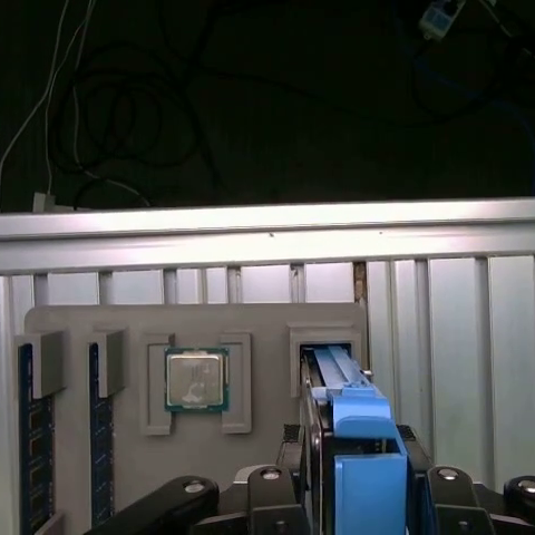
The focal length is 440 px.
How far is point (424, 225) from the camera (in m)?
0.284
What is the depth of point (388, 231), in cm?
28.3
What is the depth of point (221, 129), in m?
1.094
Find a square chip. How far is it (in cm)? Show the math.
Pixel: (196, 372)
Edges: (196, 349), (196, 410)
Apparent span = 410 - 349 = 61 px
Actual span ≈ 3.6 cm
Distance = focal length * actual span / apparent span = 440 * 3.6 / 61 = 26.0 cm
